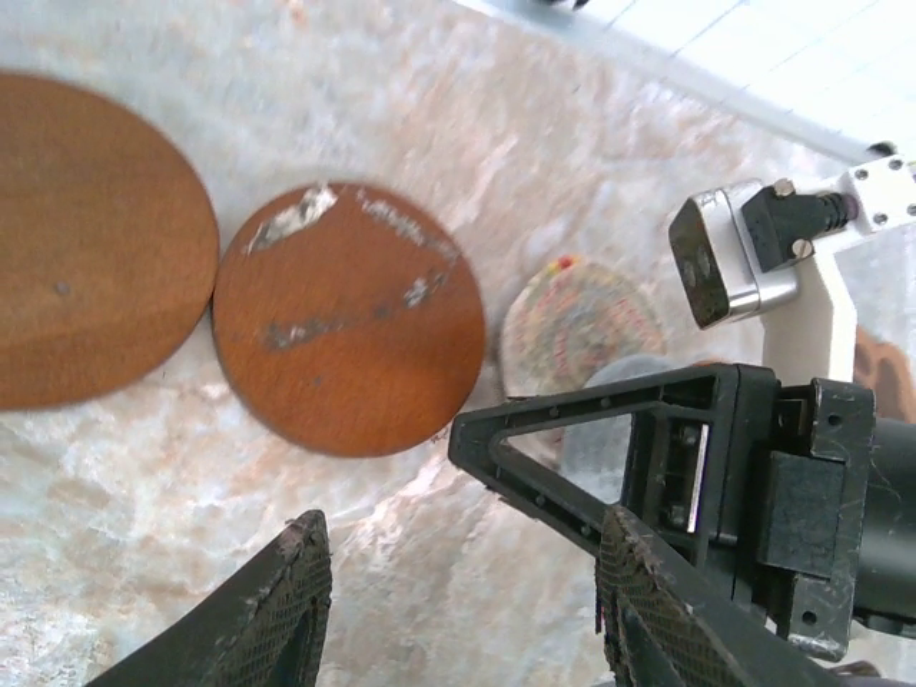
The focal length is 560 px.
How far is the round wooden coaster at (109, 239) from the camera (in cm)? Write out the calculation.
Physical size ~ 9.8 cm
Edges: (109, 102), (109, 390)
Apparent size = 390 - 102 = 288 px
Depth = focal length * physical size / apparent size = 560 * 9.8 / 288 = 19.1 cm
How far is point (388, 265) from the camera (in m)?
0.226
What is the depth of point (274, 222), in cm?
20.7
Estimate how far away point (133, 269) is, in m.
0.183
